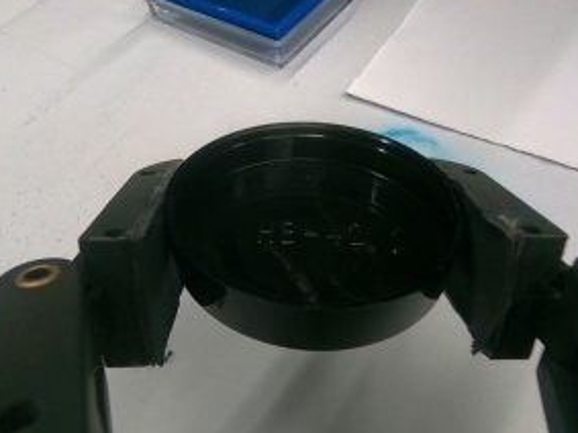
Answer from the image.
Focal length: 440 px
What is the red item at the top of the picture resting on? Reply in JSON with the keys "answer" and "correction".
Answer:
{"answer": "a white surface", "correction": "The item at the top is blue, in a clear case, not red."}
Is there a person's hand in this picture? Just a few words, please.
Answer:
No, none in view.
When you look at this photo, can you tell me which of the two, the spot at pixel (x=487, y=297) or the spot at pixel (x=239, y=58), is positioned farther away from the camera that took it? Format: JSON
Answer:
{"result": "spot at pixel (x=239, y=58)"}
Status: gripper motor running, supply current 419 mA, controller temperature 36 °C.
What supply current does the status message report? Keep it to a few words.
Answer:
419 mA
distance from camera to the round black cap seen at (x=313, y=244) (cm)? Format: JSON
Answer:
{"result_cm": 9.8}
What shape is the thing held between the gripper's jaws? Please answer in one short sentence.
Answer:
It is round, like a shallow dish.
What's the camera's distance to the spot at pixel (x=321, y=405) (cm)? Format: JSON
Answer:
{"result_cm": 12.3}
